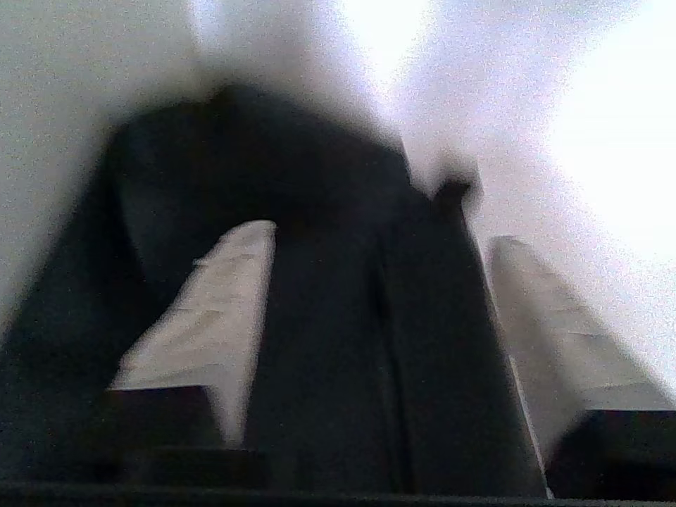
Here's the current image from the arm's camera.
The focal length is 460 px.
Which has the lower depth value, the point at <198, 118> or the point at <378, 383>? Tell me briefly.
Closer: the point at <378, 383>
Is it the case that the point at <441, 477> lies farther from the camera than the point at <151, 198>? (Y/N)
N
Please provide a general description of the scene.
A large, dark, soft-looking item fills much of the blurry view, with two pale, ridged gripper fingers in front of it. The background is pale, with very bright areas towards the top and right.
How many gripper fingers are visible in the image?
Two gripper fingers are visible.
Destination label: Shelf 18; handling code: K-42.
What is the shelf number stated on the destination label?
The shelf number stated on the destination label is 18.
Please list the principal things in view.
Dark soft-looking item, pale gripper fingers, bright pale background
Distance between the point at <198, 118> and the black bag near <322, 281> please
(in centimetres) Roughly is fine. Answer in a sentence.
That's roughly 14 centimetres.
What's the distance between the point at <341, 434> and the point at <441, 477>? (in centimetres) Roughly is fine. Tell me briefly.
About 6 centimetres apart.
